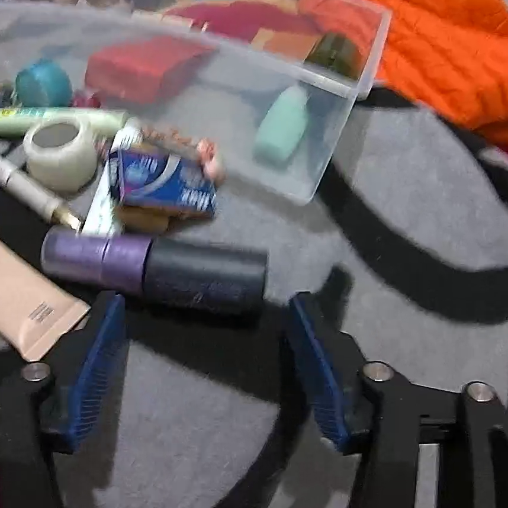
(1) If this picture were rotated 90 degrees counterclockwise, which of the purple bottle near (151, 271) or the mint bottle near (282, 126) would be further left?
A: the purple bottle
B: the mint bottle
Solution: B
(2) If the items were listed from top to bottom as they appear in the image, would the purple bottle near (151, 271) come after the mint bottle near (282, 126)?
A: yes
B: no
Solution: A
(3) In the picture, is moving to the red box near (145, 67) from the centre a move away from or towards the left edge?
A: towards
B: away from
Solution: A
